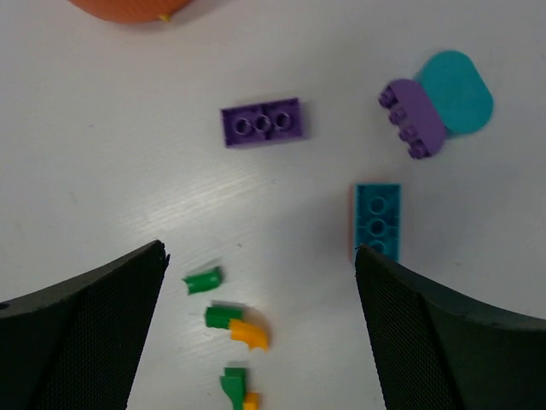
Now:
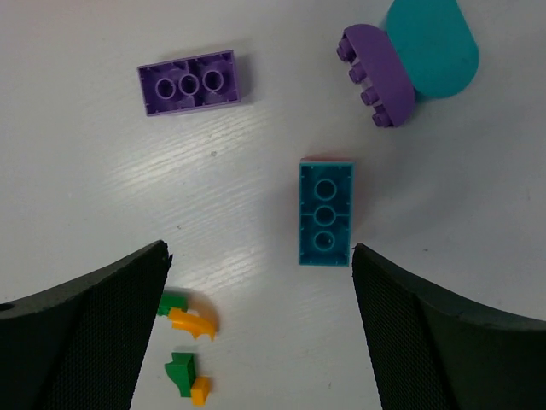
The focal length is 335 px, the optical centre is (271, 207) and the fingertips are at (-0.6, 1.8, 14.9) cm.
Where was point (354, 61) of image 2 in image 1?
[393, 107]
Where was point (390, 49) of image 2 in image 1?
[425, 97]
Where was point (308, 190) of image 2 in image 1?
[363, 206]
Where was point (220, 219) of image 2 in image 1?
[278, 238]
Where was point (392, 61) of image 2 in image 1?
[427, 106]
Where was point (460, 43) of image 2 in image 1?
[479, 93]
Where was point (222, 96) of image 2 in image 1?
[288, 132]
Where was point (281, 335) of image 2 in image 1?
[329, 347]
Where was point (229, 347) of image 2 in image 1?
[280, 361]
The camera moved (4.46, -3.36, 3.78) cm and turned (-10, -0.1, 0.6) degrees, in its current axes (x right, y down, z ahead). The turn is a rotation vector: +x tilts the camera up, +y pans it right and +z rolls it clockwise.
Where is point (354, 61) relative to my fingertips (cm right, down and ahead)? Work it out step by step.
Same point in image 1: (393, 107)
Lens distortion: small
With the camera's turn undone = (393, 107) rotated by (10, 0.1, -0.6) degrees = (401, 38)
Parallax in x = 401 − 354 = 47 px
Pixels from centre = 401 − 271 = 130 px
Depth = (focal length × move right − pixels from centre × move ahead) ÷ parallax = (335 × 4.46 − 130 × 3.78) ÷ 47 = (1494.1 − 491.4) ÷ 47 = 1002.7 ÷ 47 = 21.3 cm
Right of the camera = (x − centre x) × depth ÷ focal length = (354 − 271) × 21.3 ÷ 335 = 5.3 cm
Down from the camera = (y − centre y) × depth ÷ focal length = (61 − 207) × 21.3 ÷ 335 = -9.3 cm
From the fingertips = (right, down, depth) − fingertips = (5.3, -9.3, 21.3) − (-0.6, 1.8, 14.9) = (5.9, -11.1, 6.4) cm
Between the fingers? no
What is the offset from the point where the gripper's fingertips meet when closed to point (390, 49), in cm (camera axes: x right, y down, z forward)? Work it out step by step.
Same point in image 1: (425, 97)
Lens distortion: small
With the camera's turn undone = (425, 97) rotated by (10, 0.1, -0.6) degrees = (436, 26)
Parallax in x = 436 − 390 = 46 px
Pixels from centre = 436 − 271 = 165 px
Depth = (focal length × move right − pixels from centre × move ahead) ÷ parallax = (335 × 4.46 − 165 × 3.78) ÷ 46 = (1494.1 − 623.7) ÷ 46 = 870.4 ÷ 46 = 18.9 cm
Right of the camera = (x − centre x) × depth ÷ focal length = (390 − 271) × 18.9 ÷ 335 = 6.7 cm
Down from the camera = (y − centre y) × depth ÷ focal length = (49 − 207) × 18.9 ÷ 335 = -8.9 cm
From the fingertips = (right, down, depth) − fingertips = (6.7, -8.9, 18.9) − (-0.6, 1.8, 14.9) = (7.3, -10.7, 4.0) cm
Between the fingers? no
